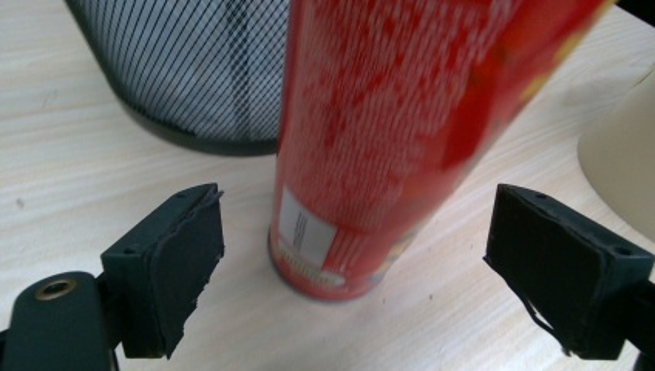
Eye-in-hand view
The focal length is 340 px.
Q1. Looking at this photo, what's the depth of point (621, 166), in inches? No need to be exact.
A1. 9 inches

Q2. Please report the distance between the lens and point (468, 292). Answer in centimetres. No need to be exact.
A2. 19 centimetres

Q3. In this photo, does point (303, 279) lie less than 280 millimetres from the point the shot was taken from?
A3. Yes

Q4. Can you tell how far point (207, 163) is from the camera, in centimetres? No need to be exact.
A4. 21 centimetres

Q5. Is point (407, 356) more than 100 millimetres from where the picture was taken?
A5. Yes

